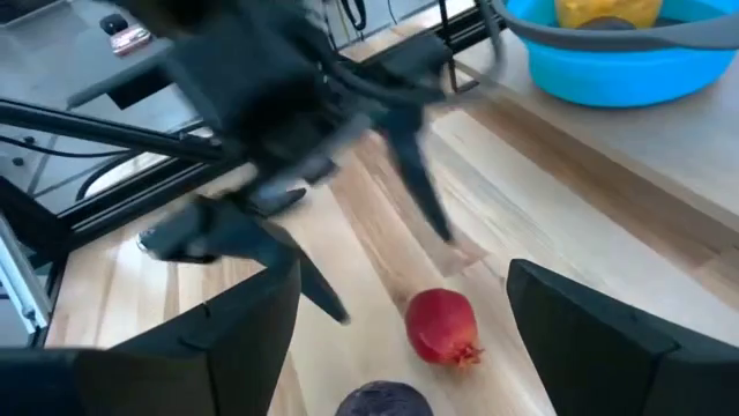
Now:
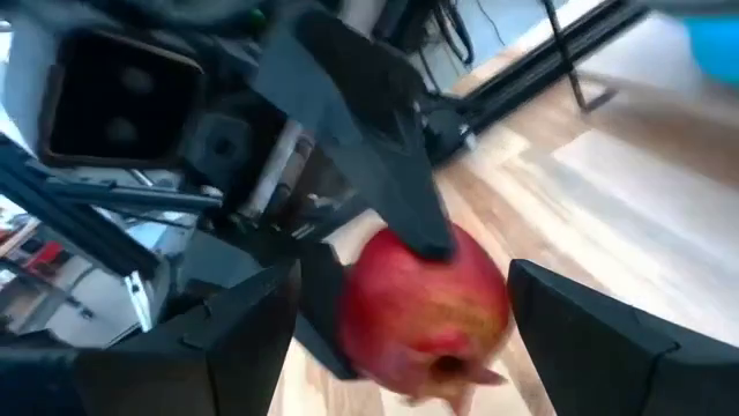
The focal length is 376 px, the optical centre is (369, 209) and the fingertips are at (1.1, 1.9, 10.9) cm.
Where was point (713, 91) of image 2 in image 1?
[537, 97]
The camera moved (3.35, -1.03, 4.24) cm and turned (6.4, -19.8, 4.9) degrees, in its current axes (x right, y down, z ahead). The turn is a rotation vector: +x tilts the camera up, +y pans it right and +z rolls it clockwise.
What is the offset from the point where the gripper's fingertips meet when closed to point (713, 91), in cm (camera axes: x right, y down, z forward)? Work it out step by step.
In image 1: (537, 97)
Lens distortion: small
With the camera's turn undone = (537, 97) rotated by (-6.4, 19.8, -4.9) degrees = (708, 96)
Shift in x = 708 - 713 = -5 px, too small to triangulate
Depth ≈ 23.2 cm
Right of the camera ≈ 21.4 cm
Down from the camera ≈ -7.3 cm
Offset = (right, down, depth) - fingertips = (21.4, -7.3, 23.2) - (1.1, 1.9, 10.9) = (20.3, -9.2, 12.3) cm
Between the fingers? no
